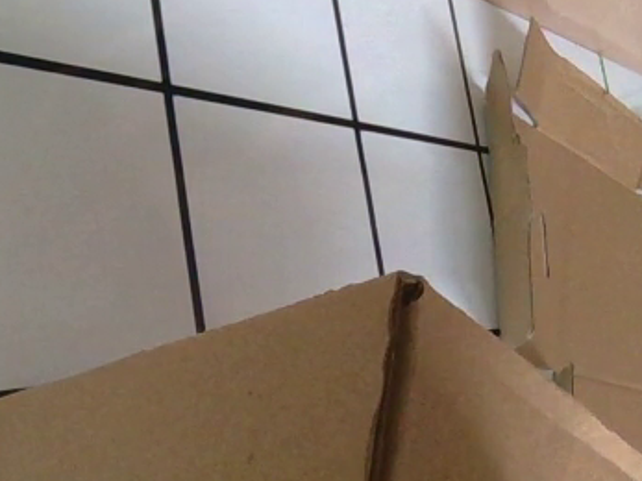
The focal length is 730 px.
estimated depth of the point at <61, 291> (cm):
21.5
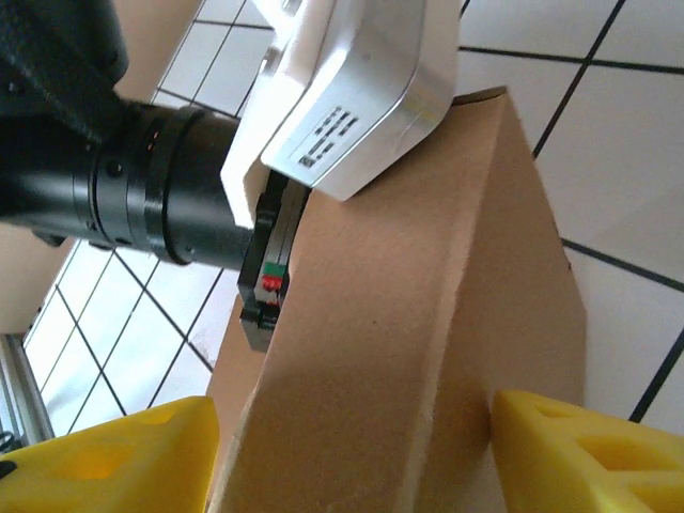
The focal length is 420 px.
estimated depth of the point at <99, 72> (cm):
12.6
